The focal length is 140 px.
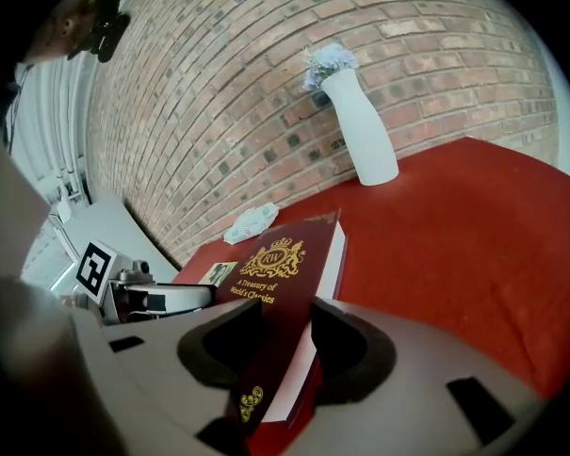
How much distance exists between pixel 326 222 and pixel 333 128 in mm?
319

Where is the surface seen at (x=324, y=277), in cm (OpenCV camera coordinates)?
(3.2, 4.0, 11.0)

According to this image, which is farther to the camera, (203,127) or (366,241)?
(203,127)

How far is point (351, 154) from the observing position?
278 mm

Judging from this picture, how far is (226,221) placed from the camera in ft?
1.988

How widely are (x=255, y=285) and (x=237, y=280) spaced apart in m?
0.029

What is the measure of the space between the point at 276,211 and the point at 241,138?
0.832 feet

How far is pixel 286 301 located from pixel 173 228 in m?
0.966

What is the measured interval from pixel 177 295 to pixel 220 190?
1.532ft

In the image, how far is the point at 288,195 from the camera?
463mm

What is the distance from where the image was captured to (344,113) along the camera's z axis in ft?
0.740

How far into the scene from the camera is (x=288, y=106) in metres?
0.312

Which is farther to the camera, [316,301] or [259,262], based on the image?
[259,262]

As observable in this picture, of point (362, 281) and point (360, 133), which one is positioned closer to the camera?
point (362, 281)

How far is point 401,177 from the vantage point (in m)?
0.237

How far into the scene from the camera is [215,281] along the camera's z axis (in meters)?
0.272

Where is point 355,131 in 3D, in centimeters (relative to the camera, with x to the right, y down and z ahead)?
(13.9, -19.1, 23.3)

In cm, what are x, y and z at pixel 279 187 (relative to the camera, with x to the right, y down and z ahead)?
(-1.8, -13.1, 45.5)

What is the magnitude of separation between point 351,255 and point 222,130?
498 millimetres

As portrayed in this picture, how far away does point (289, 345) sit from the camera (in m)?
0.080

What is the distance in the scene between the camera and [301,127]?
338 mm

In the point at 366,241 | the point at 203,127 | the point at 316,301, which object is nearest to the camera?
the point at 316,301

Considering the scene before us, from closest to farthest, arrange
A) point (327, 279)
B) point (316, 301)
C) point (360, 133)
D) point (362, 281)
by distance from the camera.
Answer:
point (316, 301) < point (327, 279) < point (362, 281) < point (360, 133)
